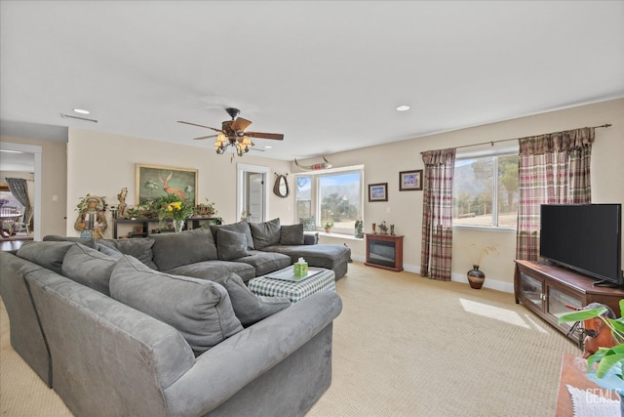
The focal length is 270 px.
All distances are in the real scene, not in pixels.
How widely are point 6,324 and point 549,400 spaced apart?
15.9 feet

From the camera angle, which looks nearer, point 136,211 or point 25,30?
point 25,30

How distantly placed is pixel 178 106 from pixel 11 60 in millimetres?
1399

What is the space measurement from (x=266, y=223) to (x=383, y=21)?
3910mm

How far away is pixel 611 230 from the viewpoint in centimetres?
235

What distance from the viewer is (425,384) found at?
1.90m

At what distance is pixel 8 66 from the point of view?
238 cm

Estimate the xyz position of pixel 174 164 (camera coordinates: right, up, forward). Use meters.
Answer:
(-2.74, 0.87, 5.29)

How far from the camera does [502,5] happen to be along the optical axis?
1.67 meters

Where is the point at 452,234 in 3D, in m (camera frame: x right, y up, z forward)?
(2.34, -0.44, 4.41)

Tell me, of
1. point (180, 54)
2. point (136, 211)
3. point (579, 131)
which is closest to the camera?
point (180, 54)

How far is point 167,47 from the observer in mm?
2104

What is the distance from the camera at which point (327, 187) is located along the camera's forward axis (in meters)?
6.87

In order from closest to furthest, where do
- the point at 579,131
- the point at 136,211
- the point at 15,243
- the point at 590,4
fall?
the point at 590,4, the point at 579,131, the point at 136,211, the point at 15,243

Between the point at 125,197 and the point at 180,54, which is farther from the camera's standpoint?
the point at 125,197

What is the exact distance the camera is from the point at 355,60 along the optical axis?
2285 millimetres

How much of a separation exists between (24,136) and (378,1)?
248 inches

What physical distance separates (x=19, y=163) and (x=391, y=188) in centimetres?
950

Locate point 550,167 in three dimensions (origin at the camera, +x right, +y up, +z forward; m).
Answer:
(3.10, 0.53, 3.45)

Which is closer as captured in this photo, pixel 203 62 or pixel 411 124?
pixel 203 62

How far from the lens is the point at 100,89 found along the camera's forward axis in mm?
2861

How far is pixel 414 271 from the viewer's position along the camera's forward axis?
16.1 ft

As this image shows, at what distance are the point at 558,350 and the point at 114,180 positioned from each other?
20.5 ft
